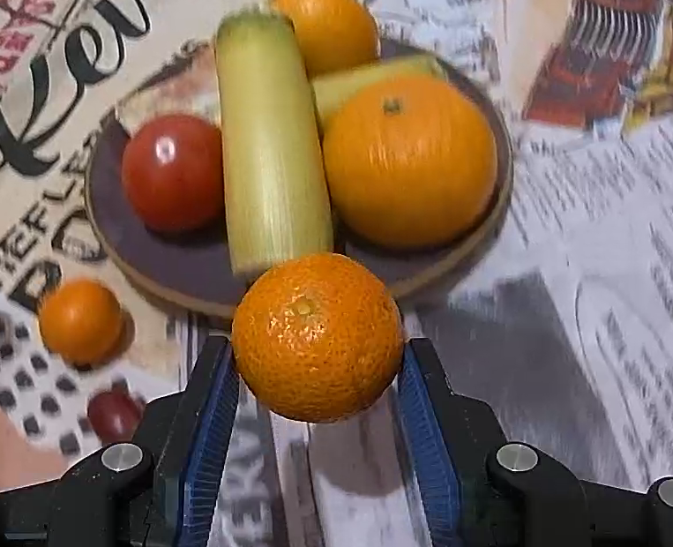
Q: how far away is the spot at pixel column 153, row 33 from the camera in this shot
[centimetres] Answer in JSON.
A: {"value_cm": 34.7}
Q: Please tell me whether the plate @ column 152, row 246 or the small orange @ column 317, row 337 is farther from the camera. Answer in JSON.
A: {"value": "plate"}
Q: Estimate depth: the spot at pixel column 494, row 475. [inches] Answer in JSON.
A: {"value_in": 3.0}
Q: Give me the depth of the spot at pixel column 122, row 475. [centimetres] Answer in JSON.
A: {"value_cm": 7.3}
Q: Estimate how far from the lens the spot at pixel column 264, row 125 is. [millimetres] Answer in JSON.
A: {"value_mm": 188}
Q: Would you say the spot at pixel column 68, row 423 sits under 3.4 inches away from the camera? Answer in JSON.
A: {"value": false}
